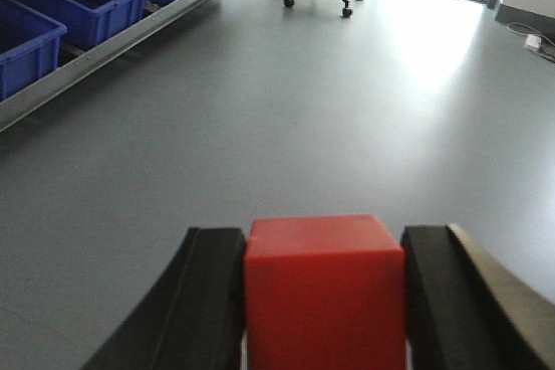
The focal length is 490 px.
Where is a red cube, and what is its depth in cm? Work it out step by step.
Location: (324, 276)
Edges: (246, 301), (404, 298)
Size in the image = √((404 − 246)² + (301 − 298)²) = 158 px
Real size ≈ 3.2 cm
Depth = focal length × real size ÷ size in the image = 490 × 3.2 ÷ 158 = 9.9 cm
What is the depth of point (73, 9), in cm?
161.8
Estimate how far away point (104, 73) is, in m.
2.003
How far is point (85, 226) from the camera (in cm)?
136.1
